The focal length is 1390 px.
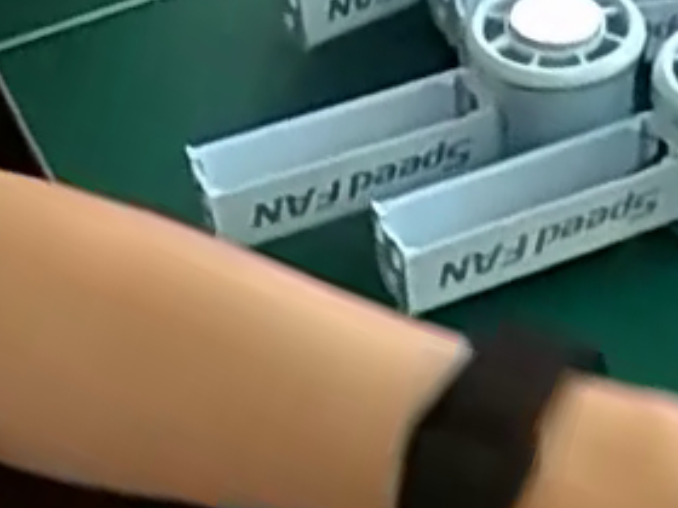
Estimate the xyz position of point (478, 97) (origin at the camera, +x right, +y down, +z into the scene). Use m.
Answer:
(0.045, -0.050, 0.445)

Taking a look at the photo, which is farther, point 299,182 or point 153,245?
point 299,182

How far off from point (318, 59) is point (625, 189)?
0.536 feet

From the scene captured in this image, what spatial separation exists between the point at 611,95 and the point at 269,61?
0.164 meters

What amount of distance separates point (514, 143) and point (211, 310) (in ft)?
0.499

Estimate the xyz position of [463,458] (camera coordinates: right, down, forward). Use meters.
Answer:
(0.025, 0.041, 0.277)

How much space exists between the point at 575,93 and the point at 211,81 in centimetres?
17.9

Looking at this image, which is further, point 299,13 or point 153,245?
point 299,13

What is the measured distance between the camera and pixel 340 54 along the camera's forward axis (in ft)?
1.761

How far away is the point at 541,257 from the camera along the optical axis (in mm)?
420

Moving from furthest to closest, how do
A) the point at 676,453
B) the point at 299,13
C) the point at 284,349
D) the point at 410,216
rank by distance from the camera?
the point at 299,13 > the point at 410,216 > the point at 284,349 > the point at 676,453

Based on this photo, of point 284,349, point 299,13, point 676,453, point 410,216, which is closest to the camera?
point 676,453

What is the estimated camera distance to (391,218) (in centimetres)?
40.9

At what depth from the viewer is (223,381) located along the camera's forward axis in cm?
31.1

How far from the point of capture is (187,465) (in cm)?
31.7

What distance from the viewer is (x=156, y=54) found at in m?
0.563

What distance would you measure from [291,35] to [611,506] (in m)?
0.319

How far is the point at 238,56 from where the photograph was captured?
0.553 m

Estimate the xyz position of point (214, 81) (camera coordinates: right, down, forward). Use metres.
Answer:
(-0.049, -0.069, 0.557)

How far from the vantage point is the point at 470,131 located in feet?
1.455

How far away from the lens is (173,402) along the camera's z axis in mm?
317

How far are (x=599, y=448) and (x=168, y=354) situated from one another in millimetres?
105

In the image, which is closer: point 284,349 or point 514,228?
point 284,349
